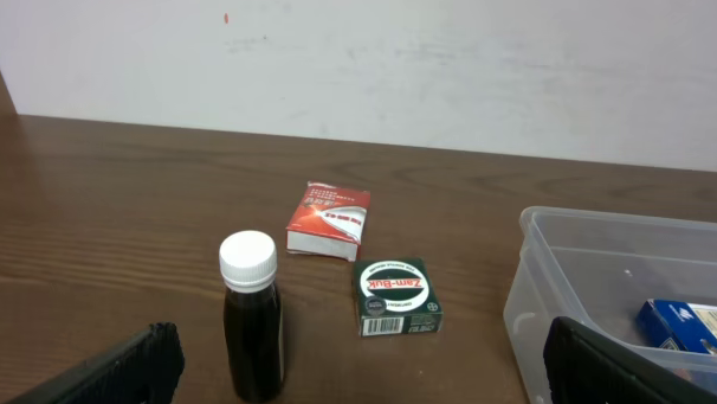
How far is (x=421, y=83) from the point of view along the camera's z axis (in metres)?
0.566

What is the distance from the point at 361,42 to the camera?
540mm

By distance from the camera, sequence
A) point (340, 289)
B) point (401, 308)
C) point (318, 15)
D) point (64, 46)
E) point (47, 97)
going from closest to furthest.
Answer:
point (401, 308), point (340, 289), point (318, 15), point (64, 46), point (47, 97)

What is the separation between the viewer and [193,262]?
352mm

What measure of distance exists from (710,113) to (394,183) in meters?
0.491

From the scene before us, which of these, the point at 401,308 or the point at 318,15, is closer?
the point at 401,308

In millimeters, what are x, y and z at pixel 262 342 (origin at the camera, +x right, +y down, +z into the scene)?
(-55, 80, 217)

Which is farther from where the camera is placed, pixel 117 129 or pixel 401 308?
pixel 117 129

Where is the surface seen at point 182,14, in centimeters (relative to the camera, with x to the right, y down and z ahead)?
(-24.6, -26.2, 53.3)

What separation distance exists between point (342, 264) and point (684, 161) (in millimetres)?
604

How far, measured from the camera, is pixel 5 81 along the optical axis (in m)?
0.592

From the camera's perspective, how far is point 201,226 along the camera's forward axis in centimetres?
40.0

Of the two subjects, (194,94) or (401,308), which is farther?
(194,94)

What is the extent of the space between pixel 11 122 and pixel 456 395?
0.732m

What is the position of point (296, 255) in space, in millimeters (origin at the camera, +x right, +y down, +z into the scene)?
(-60, 52, 372)

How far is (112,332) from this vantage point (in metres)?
0.280

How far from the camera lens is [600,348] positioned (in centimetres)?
7.6

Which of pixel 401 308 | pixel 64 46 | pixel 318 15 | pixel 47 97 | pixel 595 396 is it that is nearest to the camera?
pixel 595 396

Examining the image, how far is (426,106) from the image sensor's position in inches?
22.95

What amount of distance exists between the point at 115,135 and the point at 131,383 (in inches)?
24.10

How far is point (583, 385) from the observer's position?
0.080m

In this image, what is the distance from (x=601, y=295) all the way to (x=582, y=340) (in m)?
0.295

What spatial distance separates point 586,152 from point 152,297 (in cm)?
63.0
